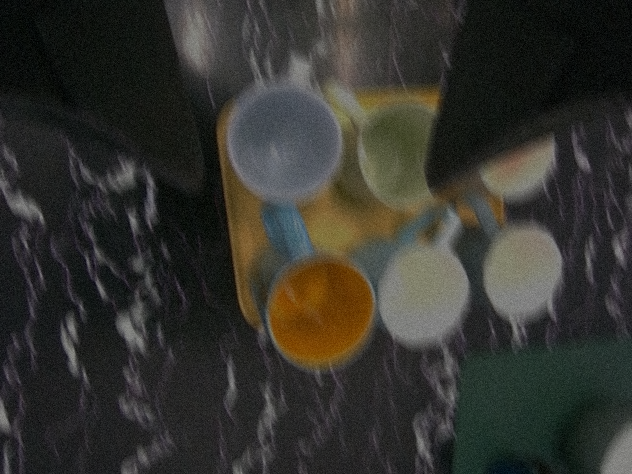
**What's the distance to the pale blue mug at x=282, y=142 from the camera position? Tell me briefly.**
34.6cm, roughly.

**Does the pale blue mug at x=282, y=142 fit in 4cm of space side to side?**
No

